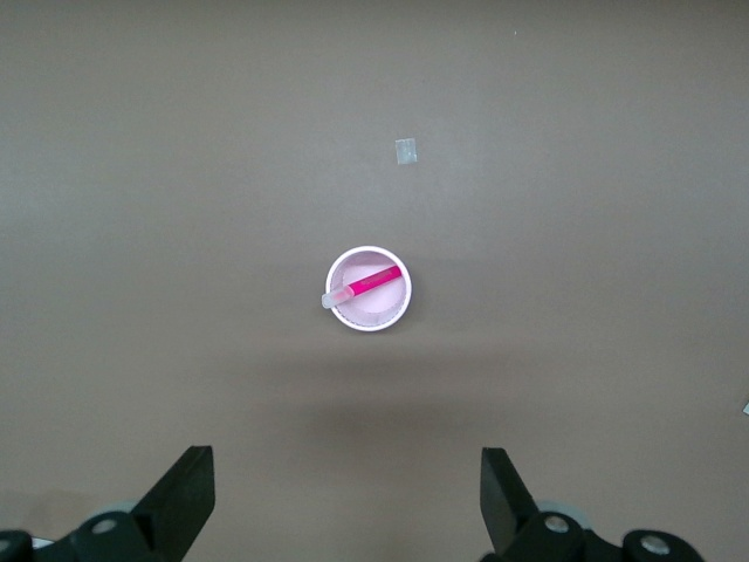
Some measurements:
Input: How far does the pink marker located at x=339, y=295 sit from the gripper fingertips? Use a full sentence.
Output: Right now, the pink marker located at x=339, y=295 is 33.3 centimeters from the gripper tips.
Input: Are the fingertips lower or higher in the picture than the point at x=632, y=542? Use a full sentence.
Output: In the picture, the fingertips appear higher than the point at x=632, y=542.
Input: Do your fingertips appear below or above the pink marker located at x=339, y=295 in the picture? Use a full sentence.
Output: The fingertips appear below the pink marker located at x=339, y=295 in the picture.
